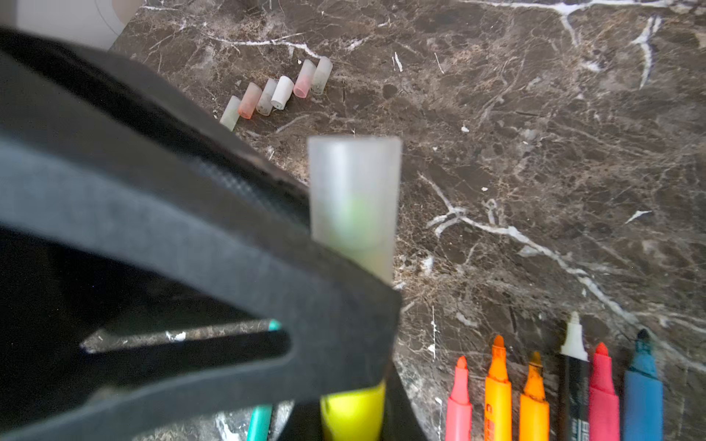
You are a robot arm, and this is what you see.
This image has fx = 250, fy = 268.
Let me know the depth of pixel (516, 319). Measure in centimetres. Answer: 17.9 cm
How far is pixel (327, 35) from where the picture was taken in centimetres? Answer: 29.9 cm
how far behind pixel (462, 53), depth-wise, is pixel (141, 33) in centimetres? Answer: 14.8 cm
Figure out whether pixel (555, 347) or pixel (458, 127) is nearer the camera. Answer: Pixel (555, 347)
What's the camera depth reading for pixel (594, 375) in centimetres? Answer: 15.4 cm
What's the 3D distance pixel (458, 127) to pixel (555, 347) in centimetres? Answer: 17.7 cm
